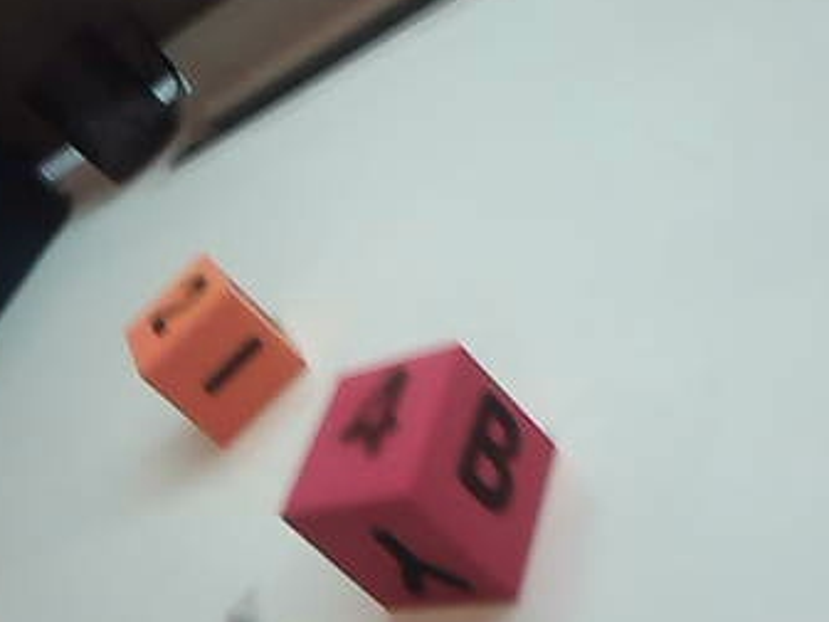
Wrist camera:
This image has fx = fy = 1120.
If the image is turned a quarter turn clockwise, does the pinkish-red block at (425,472) end up lower or higher than the orange block at (206,349)? Answer: lower
Trimming the image upward from its lower edge, which of the orange block at (206,349) or the pinkish-red block at (425,472) is the last to be trimmed off? Answer: the orange block
Which piece, right or left, would the pinkish-red block at (425,472) land in if the picture were sliced top to bottom at a point between the pinkish-red block at (425,472) and the orange block at (206,349)? Answer: right
Which of the pinkish-red block at (425,472) or the orange block at (206,349) survives longer if the picture is cropped upward from its bottom? Answer: the orange block
